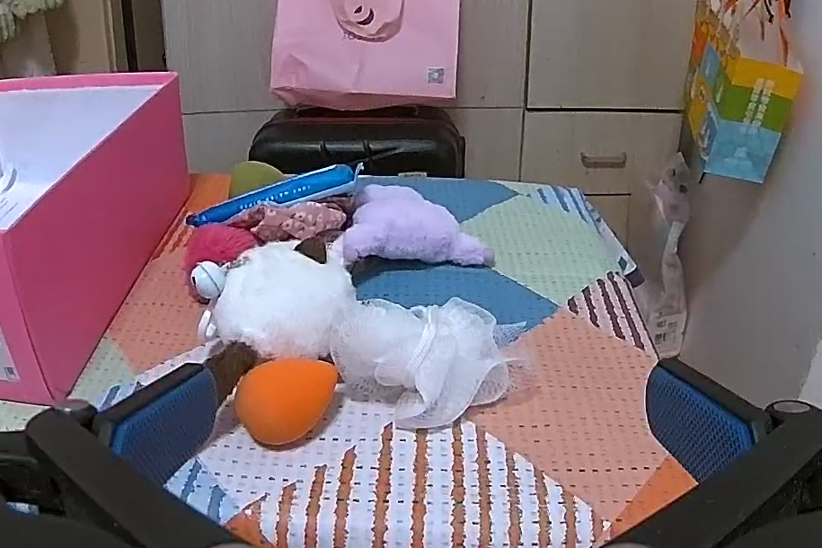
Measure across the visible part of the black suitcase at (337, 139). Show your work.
Real size: about 35.5 cm
Opposite edges: (254, 138), (464, 142)
Size in the image = sqrt((464 - 254)^2 + (142 - 138)^2) = 210 px
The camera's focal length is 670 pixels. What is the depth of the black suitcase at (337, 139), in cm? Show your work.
Distance = focal length * real size / size in the image = 670 * 35.5 / 210 = 113.3 cm
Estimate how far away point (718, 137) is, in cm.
91.2
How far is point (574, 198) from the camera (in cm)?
59.9
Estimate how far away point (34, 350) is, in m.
0.30
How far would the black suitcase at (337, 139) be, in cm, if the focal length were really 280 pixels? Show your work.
Distance = focal length * real size / size in the image = 280 * 35.5 / 210 = 47.3 cm
